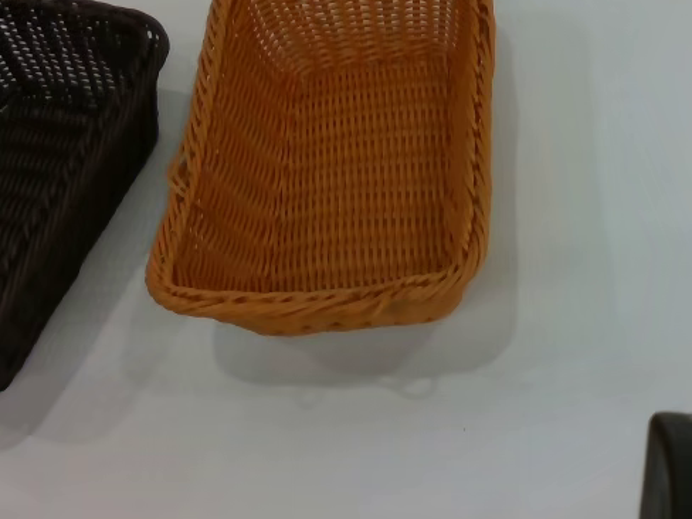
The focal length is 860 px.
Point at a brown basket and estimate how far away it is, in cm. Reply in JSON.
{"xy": [339, 131], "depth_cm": 66.8}
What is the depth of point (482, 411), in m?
0.534
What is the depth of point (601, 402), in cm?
52.5
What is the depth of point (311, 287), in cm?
59.8
